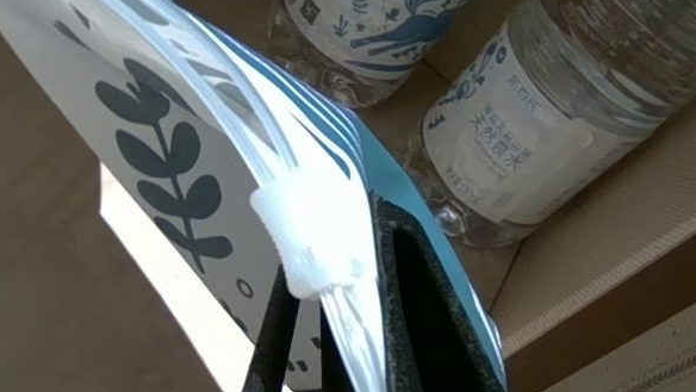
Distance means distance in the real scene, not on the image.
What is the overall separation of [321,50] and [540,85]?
0.093 metres

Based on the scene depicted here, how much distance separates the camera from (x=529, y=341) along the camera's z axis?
0.261m

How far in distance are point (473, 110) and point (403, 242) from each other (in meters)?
0.204

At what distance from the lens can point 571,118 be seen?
0.930 ft

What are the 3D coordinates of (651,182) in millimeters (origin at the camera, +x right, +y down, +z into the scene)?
(101, -4, 270)

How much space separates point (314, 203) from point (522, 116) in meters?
0.207

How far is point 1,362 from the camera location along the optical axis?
20.7 centimetres

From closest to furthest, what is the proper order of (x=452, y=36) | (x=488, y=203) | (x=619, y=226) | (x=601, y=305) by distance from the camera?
(x=601, y=305) < (x=619, y=226) < (x=488, y=203) < (x=452, y=36)

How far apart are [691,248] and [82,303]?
0.579ft

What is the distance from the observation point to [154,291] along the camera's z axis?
0.247 m

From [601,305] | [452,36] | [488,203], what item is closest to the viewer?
[601,305]

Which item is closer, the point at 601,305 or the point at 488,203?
the point at 601,305

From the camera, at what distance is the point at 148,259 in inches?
9.92

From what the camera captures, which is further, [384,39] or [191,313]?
[384,39]

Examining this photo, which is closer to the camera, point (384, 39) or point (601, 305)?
point (601, 305)

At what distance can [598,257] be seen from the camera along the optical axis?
260 millimetres

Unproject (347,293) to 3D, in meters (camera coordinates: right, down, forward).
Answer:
(0.000, 0.012, 0.093)

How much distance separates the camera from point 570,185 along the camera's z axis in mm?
307

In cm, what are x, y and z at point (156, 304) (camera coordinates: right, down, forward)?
(-6.2, 3.5, 24.4)

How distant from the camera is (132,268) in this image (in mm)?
247

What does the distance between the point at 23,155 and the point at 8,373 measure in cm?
7.8

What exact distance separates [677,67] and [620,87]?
18 mm

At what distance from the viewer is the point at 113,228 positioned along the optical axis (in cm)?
25.2
